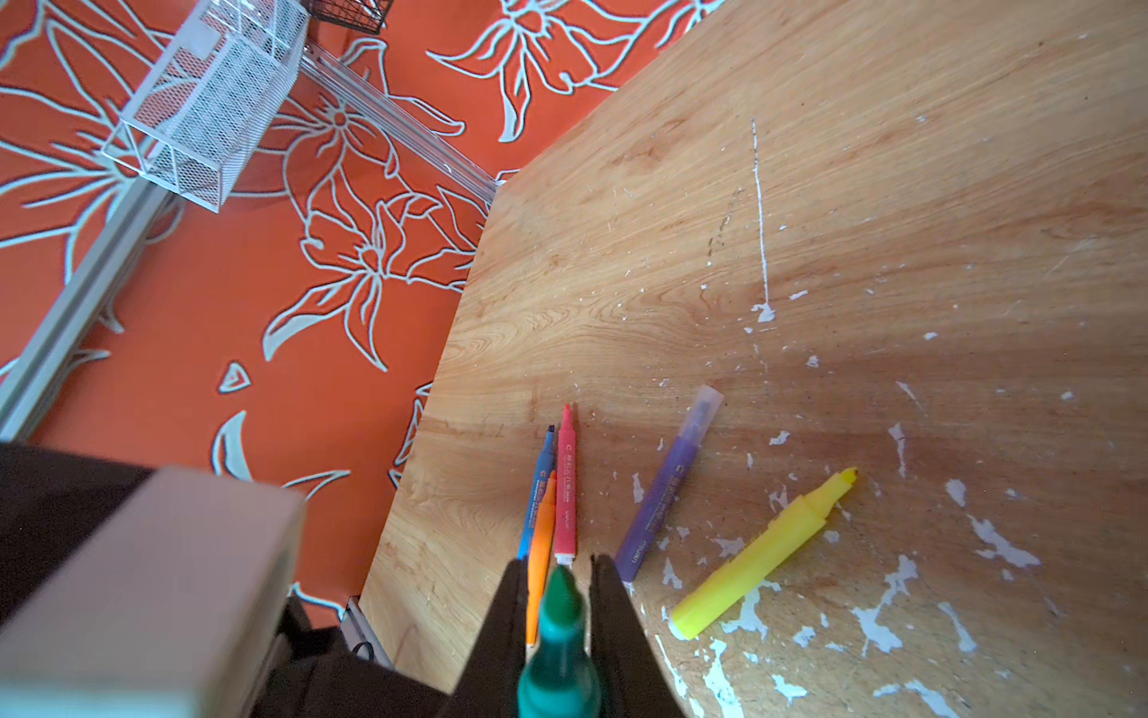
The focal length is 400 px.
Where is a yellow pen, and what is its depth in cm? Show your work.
Position in the image: (764, 547)
Opposite edges: (676, 633), (857, 470)
Span in the image = sqrt((857 - 676)^2 + (633 - 470)^2) = 244 px
True span ≈ 12.1 cm
Depth = focal length * true span / span in the image = 400 * 12.1 / 244 = 19.8 cm
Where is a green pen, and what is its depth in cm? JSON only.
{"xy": [559, 653], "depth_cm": 6.5}
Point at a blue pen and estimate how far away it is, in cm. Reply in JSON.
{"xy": [540, 486], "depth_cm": 35.1}
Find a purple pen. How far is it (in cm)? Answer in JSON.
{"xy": [659, 503], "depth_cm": 25.7}
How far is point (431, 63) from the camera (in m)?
0.627
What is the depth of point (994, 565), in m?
0.150
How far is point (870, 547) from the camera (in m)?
0.178
